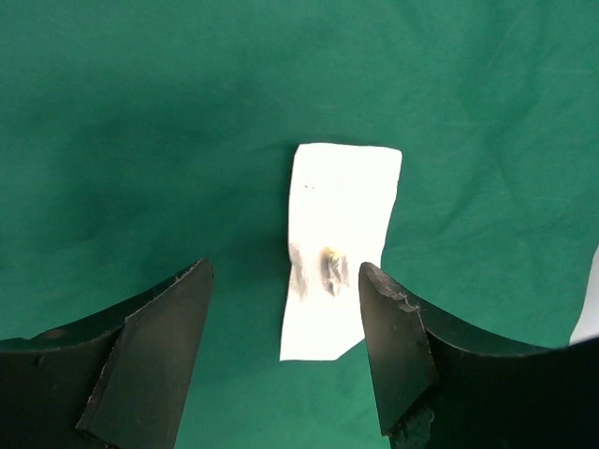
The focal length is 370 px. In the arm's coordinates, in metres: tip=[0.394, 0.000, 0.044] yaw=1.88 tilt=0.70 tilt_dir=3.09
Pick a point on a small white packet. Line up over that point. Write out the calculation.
Small white packet: pixel (343, 184)
Where the gripper would land: (270, 251)
Error right in the picture ≈ 0.033 m
Error up in the picture ≈ 0.032 m
Picture right, in the arm's axes = (cos(yaw), sin(yaw)) = (cos(1.88), sin(1.88)) = (-0.304, 0.953)
Picture up, in the arm's axes = (-sin(yaw), cos(yaw)) = (-0.953, -0.304)
Move = error right × picture right + error up × picture up = 0.033 × (-0.304, 0.953) + 0.032 × (-0.953, -0.304) = (-0.041, 0.022) m
New position = tip + move = (0.394, 0.000) + (-0.041, 0.022) = (0.353, 0.022) m
Distance to move = √((-0.041)² + 0.022²) = 0.047 m
Lined up before the move (within 0.02 m)? 0.047 ≥ 0.02, so no
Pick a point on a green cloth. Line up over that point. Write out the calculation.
Green cloth: pixel (156, 117)
Where the gripper would land: (270, 251)
Error right in the picture ≈ -0.046 m
Error up in the picture ≈ 0.060 m
Picture right, in the arm's axes = (cos(yaw), sin(yaw)) = (cos(1.88), sin(1.88)) = (-0.304, 0.953)
Picture up, in the arm's axes = (-sin(yaw), cos(yaw)) = (-0.953, -0.304)
Move = error right × picture right + error up × picture up = -0.046 × (-0.304, 0.953) + 0.060 × (-0.953, -0.304) = (-0.043, -0.062) m
New position = tip + move = (0.394, 0.000) + (-0.043, -0.062) = (0.351, -0.062) m
Distance to move = √((-0.043)² + (-0.062)²) = 0.075 m
Lined up before the move (within 0.02 m)? 0.075 ≥ 0.02, so no
